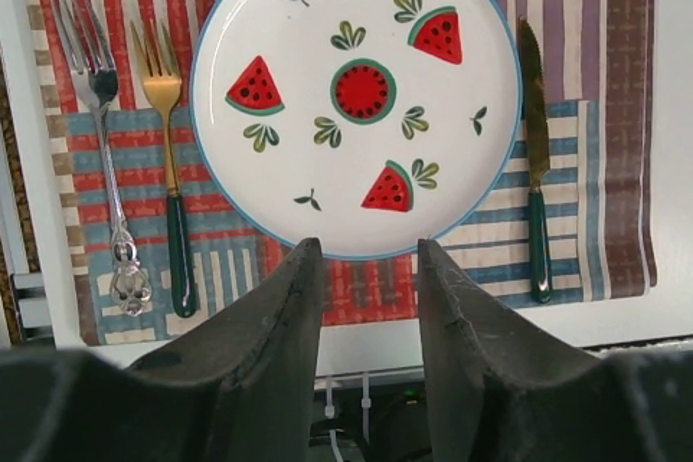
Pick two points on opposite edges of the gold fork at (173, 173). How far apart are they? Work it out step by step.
True size ≈ 18.4 cm
Edge pixels: (152, 30), (195, 311)
Size in pixels = √((195 − 152)² + (311 − 30)²) = 284 px
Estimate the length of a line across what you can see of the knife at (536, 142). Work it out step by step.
True size ≈ 19.1 cm
Edge pixels: (530, 27), (545, 303)
Size in pixels = √((545 − 530)² + (303 − 27)²) = 276 px
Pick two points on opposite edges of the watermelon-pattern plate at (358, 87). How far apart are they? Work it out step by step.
True size ≈ 20.4 cm
Edge pixels: (199, 43), (513, 140)
Size in pixels = √((513 − 199)² + (140 − 43)²) = 329 px
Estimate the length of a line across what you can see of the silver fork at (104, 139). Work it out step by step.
True size ≈ 19.9 cm
Edge pixels: (76, 4), (140, 313)
Size in pixels = √((140 − 76)² + (313 − 4)²) = 316 px
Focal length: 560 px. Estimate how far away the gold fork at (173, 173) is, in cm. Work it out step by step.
Depth = focal length × true size ÷ size in pixels = 560 × 18.4 ÷ 284 = 36.3 cm
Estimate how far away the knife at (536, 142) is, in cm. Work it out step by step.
Depth = focal length × true size ÷ size in pixels = 560 × 19.1 ÷ 276 = 38.8 cm
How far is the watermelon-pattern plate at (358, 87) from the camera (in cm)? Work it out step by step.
Depth = focal length × true size ÷ size in pixels = 560 × 20.4 ÷ 329 = 34.7 cm
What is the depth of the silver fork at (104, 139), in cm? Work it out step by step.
Depth = focal length × true size ÷ size in pixels = 560 × 19.9 ÷ 316 = 35.3 cm
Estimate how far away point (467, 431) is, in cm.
6.9
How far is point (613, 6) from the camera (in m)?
0.373
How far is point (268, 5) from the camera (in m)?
0.341
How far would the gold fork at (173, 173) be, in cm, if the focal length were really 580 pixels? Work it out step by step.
Depth = focal length × true size ÷ size in pixels = 580 × 18.4 ÷ 284 = 37.6 cm
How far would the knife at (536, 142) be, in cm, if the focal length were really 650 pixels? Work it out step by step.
Depth = focal length × true size ÷ size in pixels = 650 × 19.1 ÷ 276 = 45.0 cm
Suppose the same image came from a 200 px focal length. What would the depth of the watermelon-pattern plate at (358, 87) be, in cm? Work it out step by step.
Depth = focal length × true size ÷ size in pixels = 200 × 20.4 ÷ 329 = 12.4 cm
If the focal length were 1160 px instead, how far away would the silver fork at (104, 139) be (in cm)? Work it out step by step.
Depth = focal length × true size ÷ size in pixels = 1160 × 19.9 ÷ 316 = 73.1 cm
